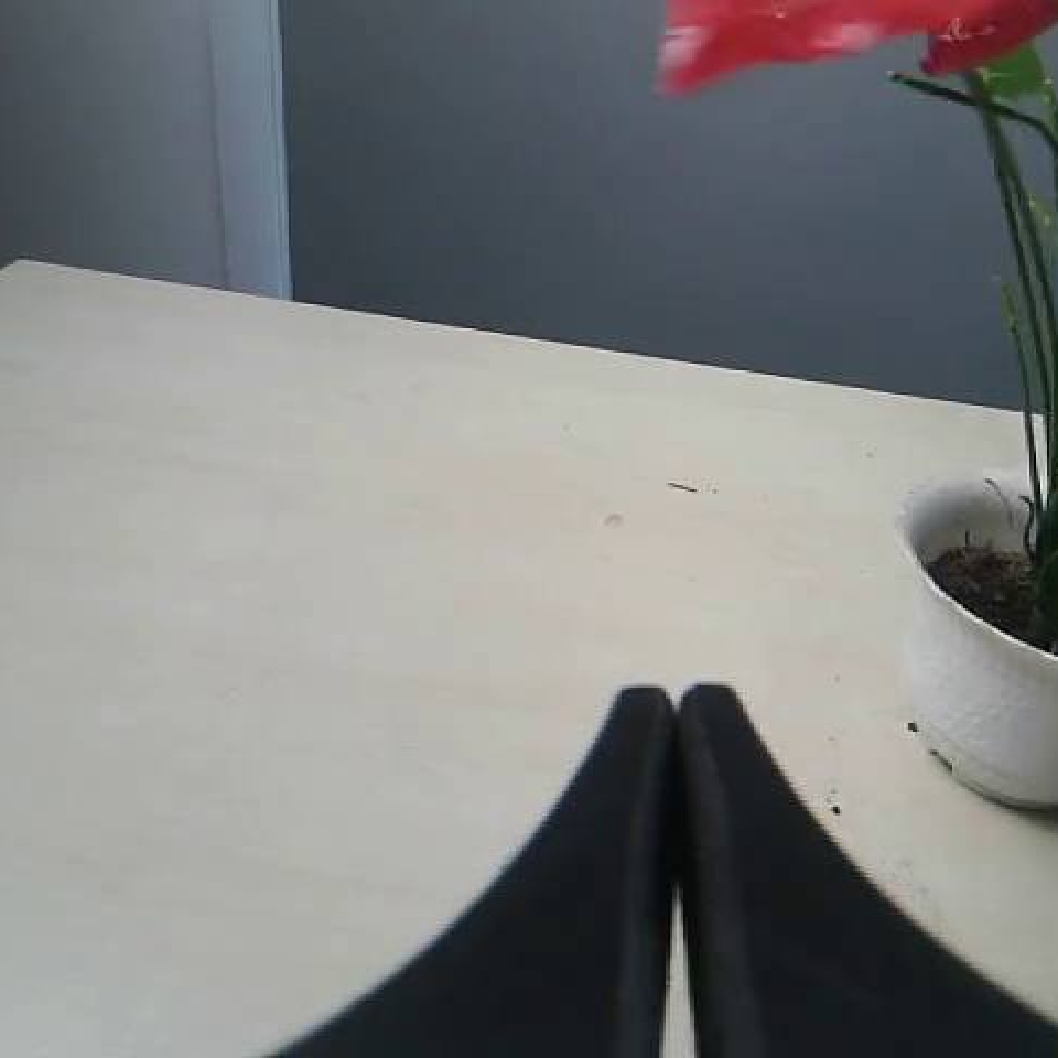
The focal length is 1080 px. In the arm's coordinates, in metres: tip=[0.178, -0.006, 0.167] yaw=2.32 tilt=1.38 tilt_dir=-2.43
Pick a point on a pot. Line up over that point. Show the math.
Pot: at (1041, 706)
Going straight down, the gripper lands: below the image
Error right in the image: about 0.155 m
Error up in the image: about 0.193 m
Image right, in the arm's axes = (cos(yaw), sin(yaw)) = (cos(2.32), sin(2.32)) = (-0.681, 0.732)
Image up, in the arm's axes = (-sin(yaw), cos(yaw)) = (-0.732, -0.681)
Move = error right * image right + error up * image up = 0.155 * (-0.681, 0.732) + 0.193 * (-0.732, -0.681) = (-0.247, -0.018) m
Goal = tip + move = (0.178, -0.006) + (-0.247, -0.018) = (-0.069, -0.024) m
Distance to move = sqrt((-0.247)^2 + (-0.018)^2) = 0.248 m
Lined up before the move (within 0.02 m)? 0.248 >= 0.02, so no
